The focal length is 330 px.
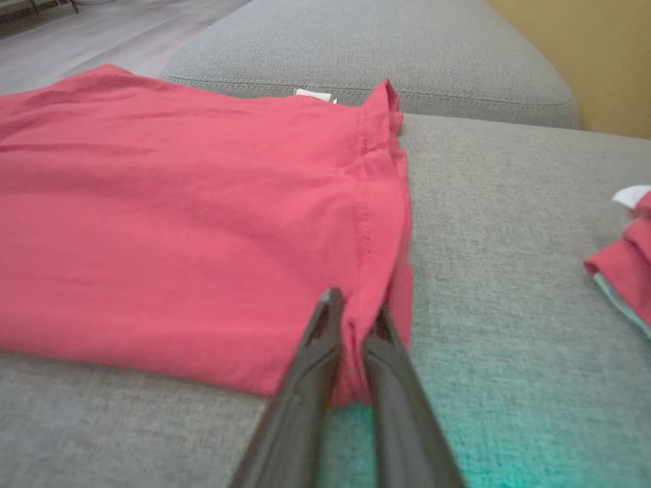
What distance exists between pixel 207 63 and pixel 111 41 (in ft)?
5.94

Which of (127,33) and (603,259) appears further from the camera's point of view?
(127,33)

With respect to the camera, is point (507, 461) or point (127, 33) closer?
point (507, 461)

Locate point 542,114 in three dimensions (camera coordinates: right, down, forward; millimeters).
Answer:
(249, -150, 377)

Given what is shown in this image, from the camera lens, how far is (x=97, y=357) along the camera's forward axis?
92mm

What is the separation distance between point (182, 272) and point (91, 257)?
0.03 m

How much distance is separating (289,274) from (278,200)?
3.5 cm

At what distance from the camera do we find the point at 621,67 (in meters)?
0.36

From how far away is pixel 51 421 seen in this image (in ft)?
0.26

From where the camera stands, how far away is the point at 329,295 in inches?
3.70

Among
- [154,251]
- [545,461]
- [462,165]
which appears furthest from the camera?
[462,165]

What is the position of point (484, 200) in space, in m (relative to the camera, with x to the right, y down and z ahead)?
(0.072, -0.020, 0.149)

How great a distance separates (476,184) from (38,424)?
0.18 metres

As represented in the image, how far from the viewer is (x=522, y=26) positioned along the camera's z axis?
0.63 m

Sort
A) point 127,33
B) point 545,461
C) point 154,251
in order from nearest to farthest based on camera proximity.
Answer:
point 545,461 < point 154,251 < point 127,33

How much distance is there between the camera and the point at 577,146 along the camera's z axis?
21.0 cm

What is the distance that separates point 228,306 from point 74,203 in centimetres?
8.3

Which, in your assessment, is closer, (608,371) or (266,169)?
(608,371)

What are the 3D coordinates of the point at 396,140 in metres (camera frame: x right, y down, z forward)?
(0.038, -0.055, 0.181)

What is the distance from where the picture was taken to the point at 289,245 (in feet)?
0.38

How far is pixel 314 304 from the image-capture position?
102 millimetres

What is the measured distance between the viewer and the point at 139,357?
3.57 inches

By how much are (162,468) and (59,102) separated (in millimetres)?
240
